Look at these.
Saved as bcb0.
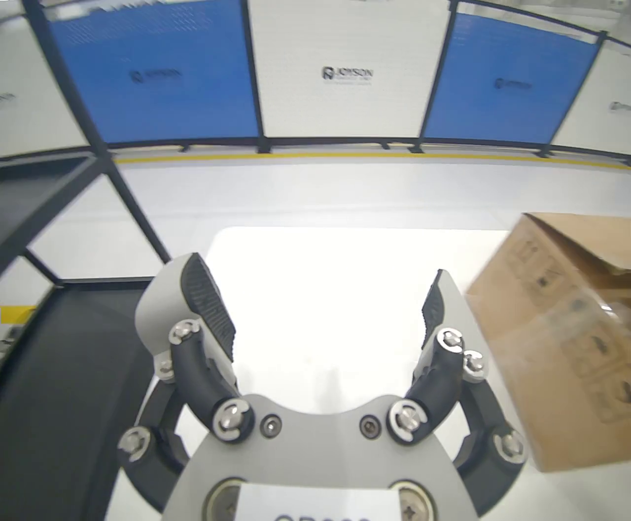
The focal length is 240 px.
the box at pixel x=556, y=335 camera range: 0.7ft.
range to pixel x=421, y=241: 1.5ft.
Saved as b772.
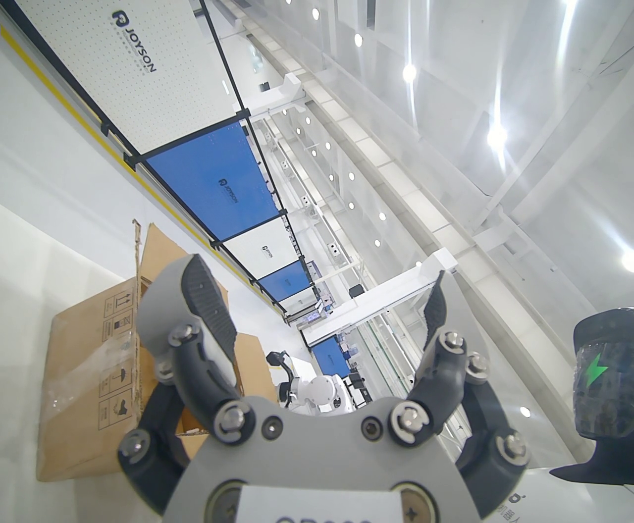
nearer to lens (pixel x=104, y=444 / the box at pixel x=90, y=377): Pixel x=104, y=444.
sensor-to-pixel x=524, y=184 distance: 16.9ft.
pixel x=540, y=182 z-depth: 15.7ft.
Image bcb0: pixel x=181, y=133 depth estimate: 6.7ft.
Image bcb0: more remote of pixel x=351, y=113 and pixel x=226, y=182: Pixel x=351, y=113.
